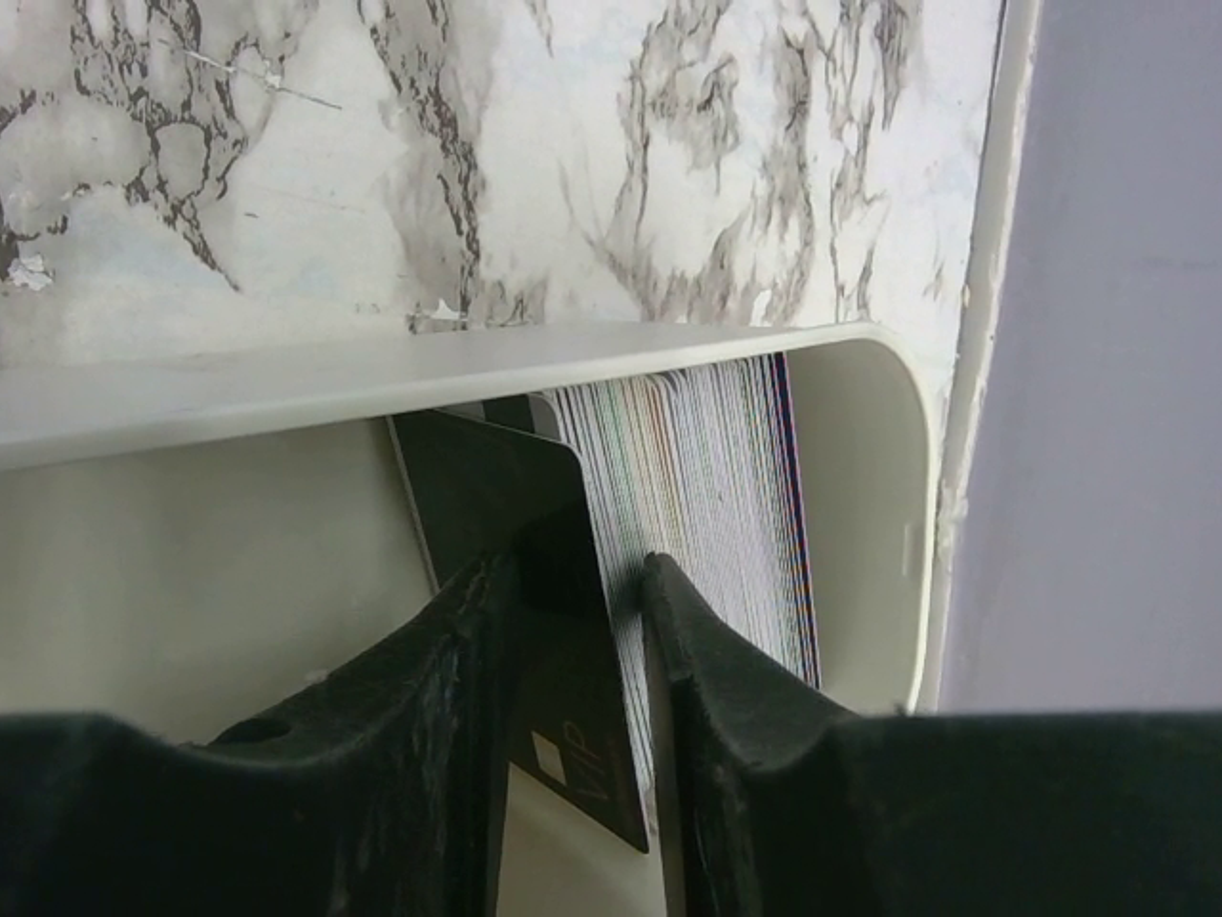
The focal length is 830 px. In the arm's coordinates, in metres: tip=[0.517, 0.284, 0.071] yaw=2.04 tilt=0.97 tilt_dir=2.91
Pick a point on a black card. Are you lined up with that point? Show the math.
Black card: pixel (493, 478)
Going straight down, the gripper lands at: (433, 518)
Offset right in the picture ≈ -0.016 m, ignoring height (the point only appears right of the landing spot because of the viewpoint)
Offset up in the picture ≈ 0.018 m
Picture right, in the arm's axes = (cos(yaw), sin(yaw)) = (cos(2.04), sin(2.04)) = (-0.452, 0.892)
Picture up, in the arm's axes = (-sin(yaw), cos(yaw)) = (-0.892, -0.452)
Move = offset right × picture right + offset up × picture up = -0.016 × (-0.452, 0.892) + 0.018 × (-0.892, -0.452) = (-0.009, -0.022) m
New position = tip + move = (0.517, 0.284) + (-0.009, -0.022) = (0.508, 0.262) m
Length of the move = √((-0.009)² + (-0.022)²) = 0.024 m
Lined up (within 0.02 m)? 0.024 ≥ 0.02, so no
